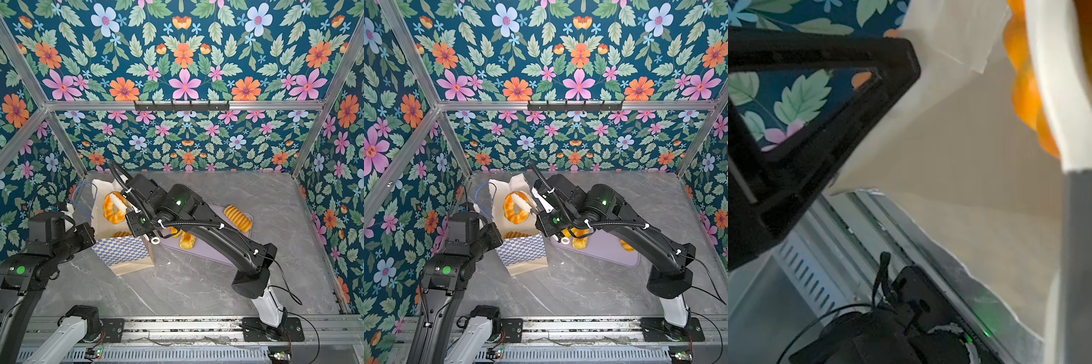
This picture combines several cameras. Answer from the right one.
[request] Depth of the surface at 867,131 from the viewer (centimeters)? A rough figure will do. Just the number.
[reply] 21
[request] Depth of the surface at 780,236 from the viewer (centimeters)? A rough figure will do. Just the number.
[reply] 19
[request] Depth of the surface at 761,48 from the viewer (centimeters)? A rough figure will do. Just the number.
[reply] 18
[request] Depth of the surface at 768,289 from the viewer (centimeters)? A rough figure will do. Just the number.
[reply] 67
[request] Depth of the surface at 818,17 from the viewer (centimeters)? A rough figure will do. Just the number.
[reply] 59
[request] Depth of the surface at 950,323 from the viewer (centimeters)? A rough figure will do. Just the number.
[reply] 49
[request] From the camera, how far is the surface at 867,92 (centimeters)? A rough figure will do. Just the number.
[reply] 21
[request] Length of the straight line joining the surface at 768,289 and the surface at 761,48 (centimeters)? A rough figure will do. Just the number.
[reply] 53
